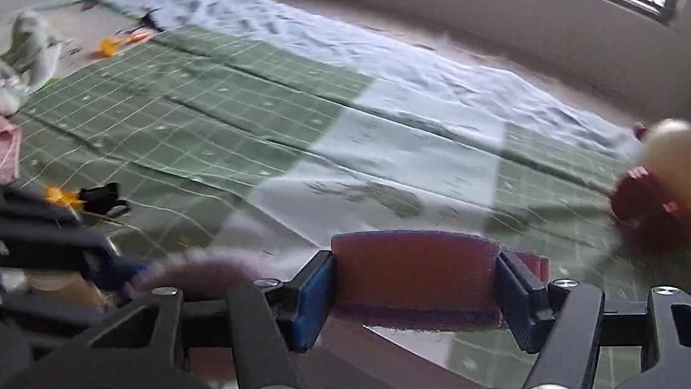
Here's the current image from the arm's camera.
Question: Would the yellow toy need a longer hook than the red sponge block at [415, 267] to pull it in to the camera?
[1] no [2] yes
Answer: 2

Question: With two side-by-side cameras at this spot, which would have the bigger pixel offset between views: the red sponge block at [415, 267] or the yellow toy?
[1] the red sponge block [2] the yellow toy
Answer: 1

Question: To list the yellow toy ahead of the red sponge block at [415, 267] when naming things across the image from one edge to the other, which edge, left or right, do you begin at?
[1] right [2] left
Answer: 1

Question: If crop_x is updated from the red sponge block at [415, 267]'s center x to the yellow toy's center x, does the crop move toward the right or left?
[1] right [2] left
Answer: 1

